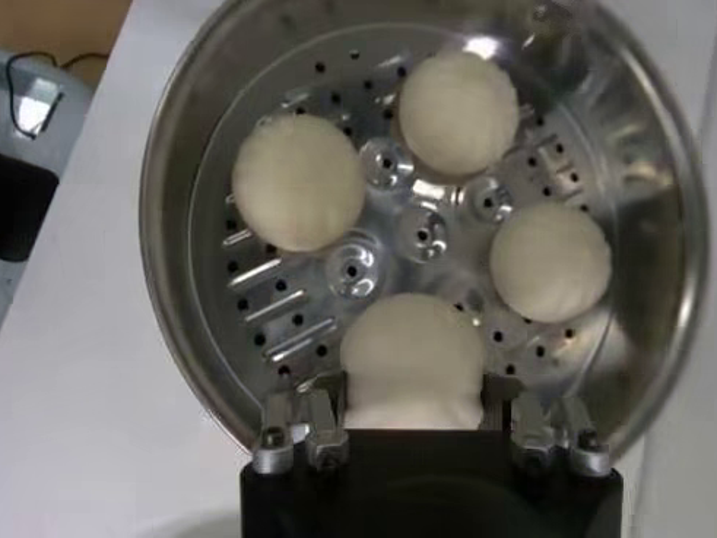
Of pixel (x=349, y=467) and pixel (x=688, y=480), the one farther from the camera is pixel (x=688, y=480).
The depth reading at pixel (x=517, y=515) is 12.0 cm.
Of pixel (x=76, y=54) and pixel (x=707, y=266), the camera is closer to pixel (x=707, y=266).
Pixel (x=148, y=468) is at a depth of 40.3 cm.
